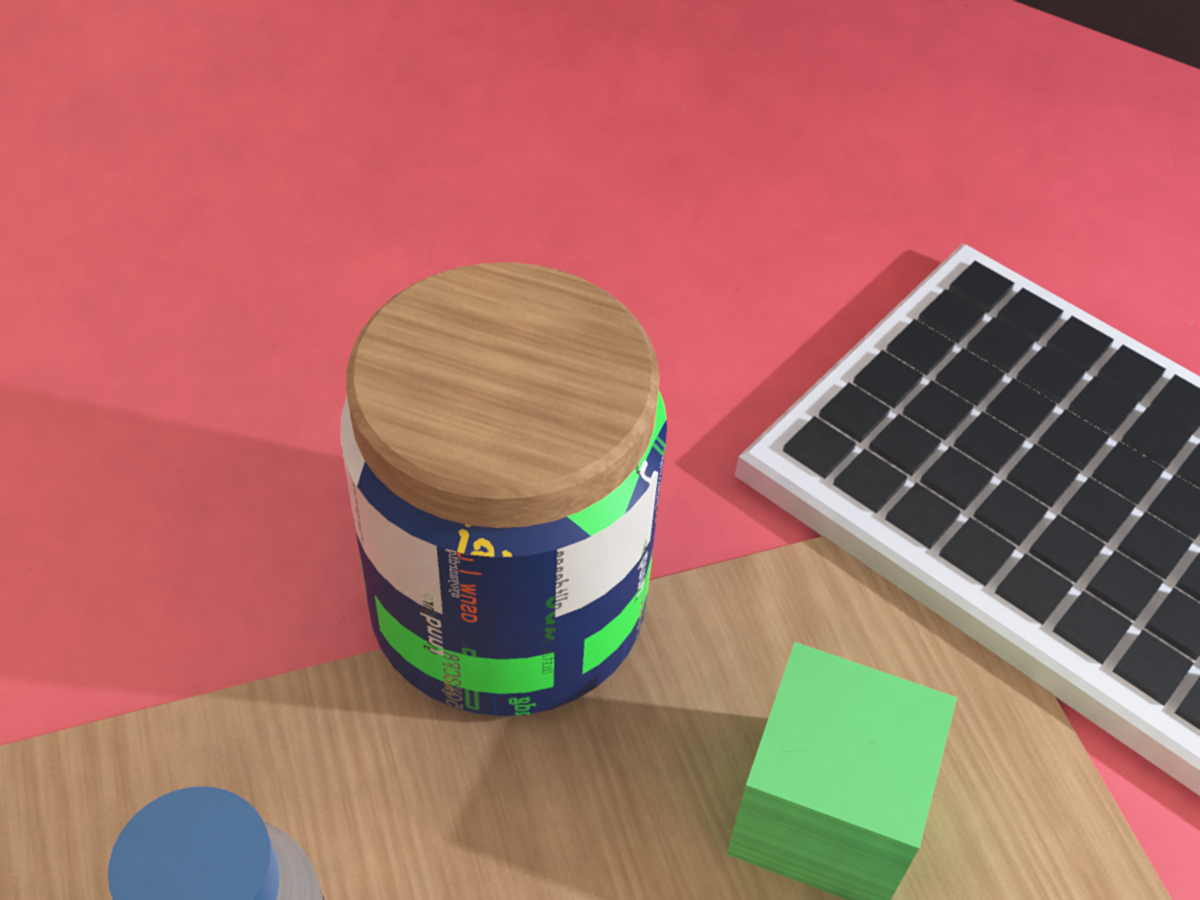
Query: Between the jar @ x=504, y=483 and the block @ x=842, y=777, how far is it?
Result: 4.3 inches
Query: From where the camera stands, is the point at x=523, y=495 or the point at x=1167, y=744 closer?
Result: the point at x=523, y=495
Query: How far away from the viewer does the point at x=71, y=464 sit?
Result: 17.3 inches
